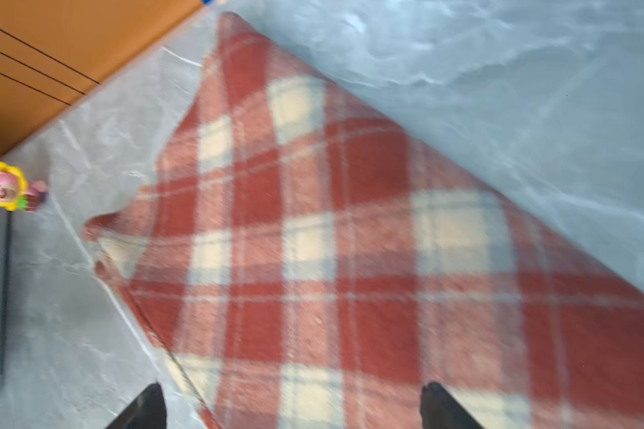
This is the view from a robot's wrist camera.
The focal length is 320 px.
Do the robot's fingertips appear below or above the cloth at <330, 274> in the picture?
below

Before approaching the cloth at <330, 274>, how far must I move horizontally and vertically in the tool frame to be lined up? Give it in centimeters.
2.7 right, then 3.8 down

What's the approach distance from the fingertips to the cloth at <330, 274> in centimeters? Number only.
10.9

